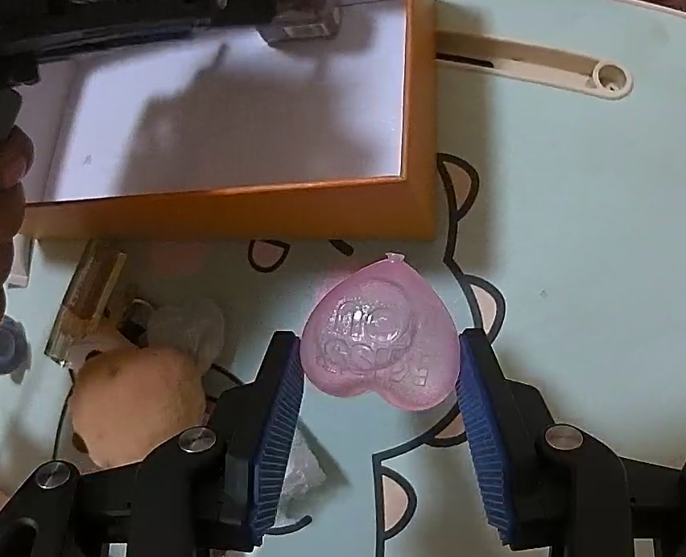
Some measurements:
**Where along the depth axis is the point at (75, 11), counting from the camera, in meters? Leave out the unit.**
0.099

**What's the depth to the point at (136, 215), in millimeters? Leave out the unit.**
185

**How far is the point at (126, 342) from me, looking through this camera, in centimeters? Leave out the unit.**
20.1

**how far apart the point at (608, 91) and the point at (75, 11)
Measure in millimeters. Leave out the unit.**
200

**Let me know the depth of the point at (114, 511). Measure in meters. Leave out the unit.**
0.068

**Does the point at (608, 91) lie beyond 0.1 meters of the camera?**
yes

